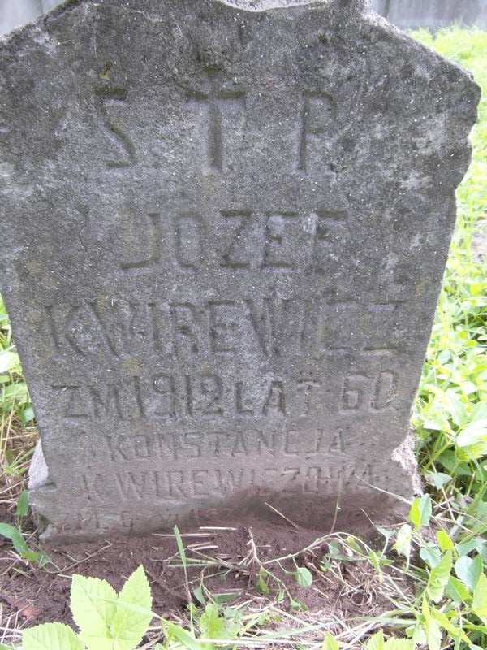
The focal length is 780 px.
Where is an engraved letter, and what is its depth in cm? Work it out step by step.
Pixel: (216, 117)
Opposite edges: (214, 74), (214, 171)
Span in the image = 171 − 74 = 97 px
True span ≈ 9.3 cm
Distance from the camera = focal length × true span / span in the image = 780 × 9.3 / 97 = 74.8 cm
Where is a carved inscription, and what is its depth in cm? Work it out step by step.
Pixel: (225, 328)
Opposite edges: (49, 328), (393, 328)
Span in the image = 393 − 49 = 344 px
True span ≈ 37.7 cm
Distance from the camera = focal length × true span / span in the image = 780 × 37.7 / 344 = 85.5 cm
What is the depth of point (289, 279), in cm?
83.5
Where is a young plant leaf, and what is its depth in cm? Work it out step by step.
Pixel: (439, 578)
Opposite edges: (432, 600), (450, 551)
Span in the image = √((450 − 432)² + (600 − 551)²) = 52 px
True span ≈ 5.6 cm
Distance from the camera = focal length × true span / span in the image = 780 × 5.6 / 52 = 84.0 cm
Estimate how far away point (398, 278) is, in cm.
84.2
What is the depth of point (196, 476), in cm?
97.1
